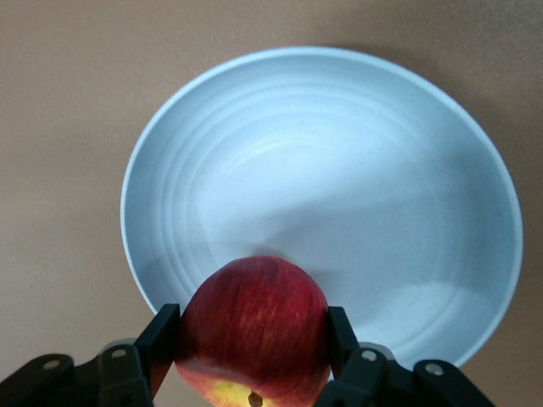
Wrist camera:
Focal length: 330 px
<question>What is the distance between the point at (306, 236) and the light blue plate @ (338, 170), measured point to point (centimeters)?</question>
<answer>4.3</answer>
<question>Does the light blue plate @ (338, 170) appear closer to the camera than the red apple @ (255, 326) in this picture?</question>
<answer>No.</answer>
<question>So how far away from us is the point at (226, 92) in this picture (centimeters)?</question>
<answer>15.3</answer>
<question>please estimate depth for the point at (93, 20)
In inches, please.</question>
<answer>6.8</answer>
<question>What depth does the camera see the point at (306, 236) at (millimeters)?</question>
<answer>184</answer>
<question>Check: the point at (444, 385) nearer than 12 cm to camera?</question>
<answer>Yes.</answer>
